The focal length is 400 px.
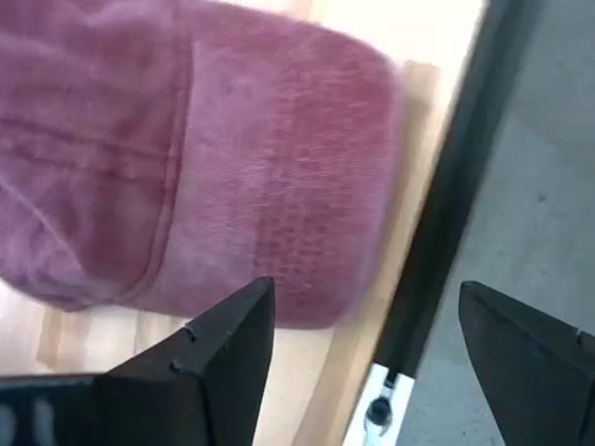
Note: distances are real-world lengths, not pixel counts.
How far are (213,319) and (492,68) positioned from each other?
0.483 feet

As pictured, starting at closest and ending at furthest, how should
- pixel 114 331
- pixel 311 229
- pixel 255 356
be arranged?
pixel 255 356
pixel 311 229
pixel 114 331

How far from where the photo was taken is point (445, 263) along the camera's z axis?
16.9 centimetres

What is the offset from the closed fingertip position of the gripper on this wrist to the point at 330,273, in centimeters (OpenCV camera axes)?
(-0.8, -0.2, 3.8)

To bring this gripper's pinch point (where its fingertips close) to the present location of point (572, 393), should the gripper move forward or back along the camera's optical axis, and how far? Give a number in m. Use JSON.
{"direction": "back", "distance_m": 0.048}

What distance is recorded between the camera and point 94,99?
0.479 feet

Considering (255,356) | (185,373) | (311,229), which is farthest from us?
(311,229)

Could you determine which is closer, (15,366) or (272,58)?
(272,58)

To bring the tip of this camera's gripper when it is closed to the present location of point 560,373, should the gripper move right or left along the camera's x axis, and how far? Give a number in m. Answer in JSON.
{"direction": "right", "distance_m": 0.023}

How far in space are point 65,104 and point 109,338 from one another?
0.15m

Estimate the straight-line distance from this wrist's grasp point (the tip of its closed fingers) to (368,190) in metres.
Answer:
0.04

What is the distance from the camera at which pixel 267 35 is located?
0.16 meters

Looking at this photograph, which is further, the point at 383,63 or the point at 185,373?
the point at 383,63

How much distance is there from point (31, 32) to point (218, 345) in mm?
136

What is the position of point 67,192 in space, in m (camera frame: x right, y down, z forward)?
(-0.080, -0.011, 0.147)

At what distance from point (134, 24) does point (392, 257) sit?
13.9 cm

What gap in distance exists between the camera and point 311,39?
0.15 meters

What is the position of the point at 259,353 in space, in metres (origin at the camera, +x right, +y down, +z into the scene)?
(-0.008, 0.029, 0.090)

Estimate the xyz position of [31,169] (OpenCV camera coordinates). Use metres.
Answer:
(-0.090, -0.018, 0.145)

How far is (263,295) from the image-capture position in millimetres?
92

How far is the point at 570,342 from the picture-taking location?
6.6 centimetres

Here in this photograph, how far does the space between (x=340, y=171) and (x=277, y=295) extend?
0.181 feet

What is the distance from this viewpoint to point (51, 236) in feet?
0.51

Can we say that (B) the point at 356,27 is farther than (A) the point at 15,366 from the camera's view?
No

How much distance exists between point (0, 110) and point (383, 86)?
129 mm

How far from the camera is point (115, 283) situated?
0.16 meters

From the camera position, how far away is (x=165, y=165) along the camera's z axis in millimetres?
151
